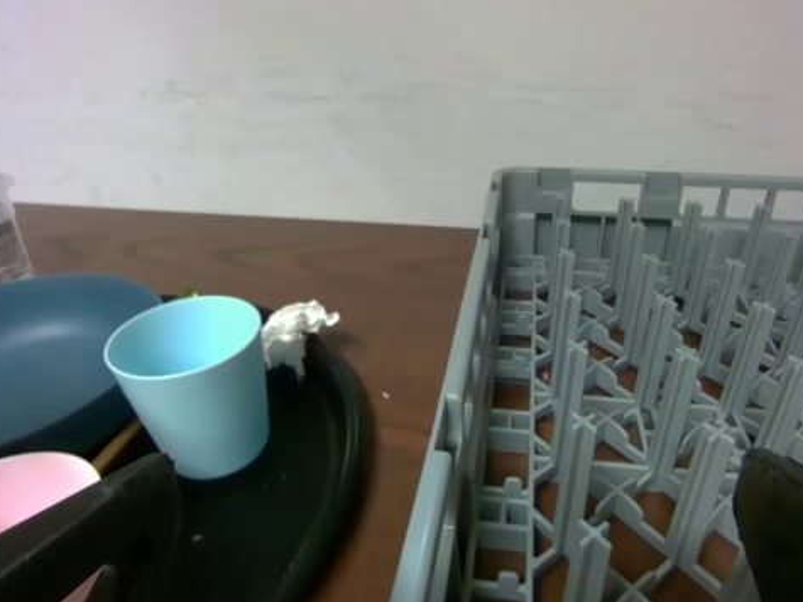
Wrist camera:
Question: Give the along-axis distance from the fingertip plane to the large dark blue bowl at pixel (24, 394).
Answer: 9.3 inches

Question: Gripper needs to go left or right to reach the large dark blue bowl at pixel (24, 394)?
Answer: left

